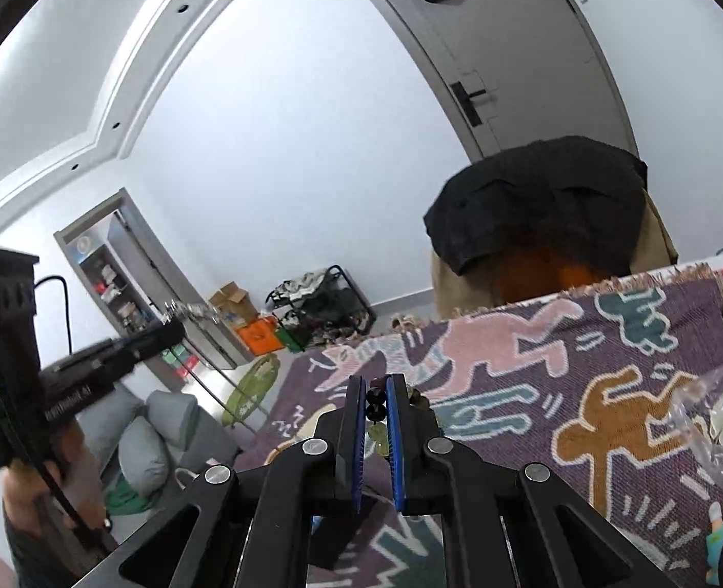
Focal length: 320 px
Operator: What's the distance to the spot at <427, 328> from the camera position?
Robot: Approximately 49.5 centimetres.
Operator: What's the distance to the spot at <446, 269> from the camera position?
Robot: Approximately 63.9 centimetres.
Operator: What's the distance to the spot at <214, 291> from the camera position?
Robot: Approximately 276.4 centimetres.
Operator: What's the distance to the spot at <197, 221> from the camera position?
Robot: Approximately 231.3 centimetres.
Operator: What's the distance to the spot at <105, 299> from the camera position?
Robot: Approximately 299.8 centimetres.
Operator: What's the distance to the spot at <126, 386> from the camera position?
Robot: Approximately 183.3 centimetres.
